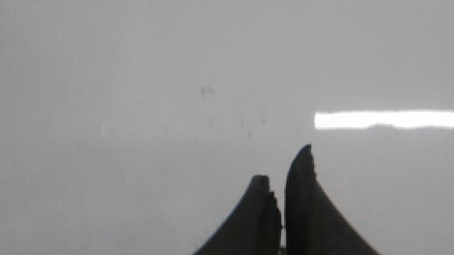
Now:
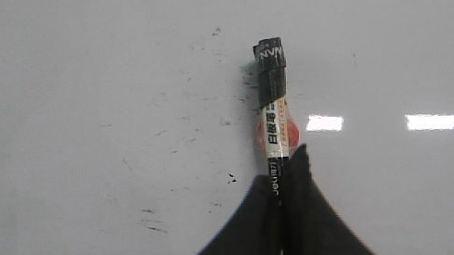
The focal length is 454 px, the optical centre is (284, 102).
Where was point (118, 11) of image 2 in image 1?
[120, 205]
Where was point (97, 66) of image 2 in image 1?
out of view
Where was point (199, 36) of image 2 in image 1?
[204, 231]
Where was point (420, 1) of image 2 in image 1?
[436, 191]
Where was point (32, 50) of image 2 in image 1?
[32, 248]
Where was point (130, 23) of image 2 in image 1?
[133, 218]
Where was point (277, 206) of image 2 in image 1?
on the gripper
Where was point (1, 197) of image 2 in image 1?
out of view
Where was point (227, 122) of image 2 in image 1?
out of view
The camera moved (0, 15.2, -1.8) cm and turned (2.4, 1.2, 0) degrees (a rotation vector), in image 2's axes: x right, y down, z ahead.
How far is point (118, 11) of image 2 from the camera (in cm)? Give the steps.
Same point in image 1: (120, 205)
Lens distortion: small
With the camera's turn undone = (120, 205) rotated by (-2.4, -1.2, 0) degrees = (107, 226)
Parallax in y = 226 - 11 = 215 px
Pixels from centre = 226 - 102 = 124 px
Depth = (focal length × move down - pixels from centre × move ahead) / parallax = (454 × 15.2 - 124 × (-1.8)) / 215 = (6900.8 - (-223.2)) / 215 = 7124 / 215 = 33.1 cm
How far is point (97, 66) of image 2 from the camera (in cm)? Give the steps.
Same point in image 1: out of view, so can't triangulate
Depth ≈ 32.8 cm
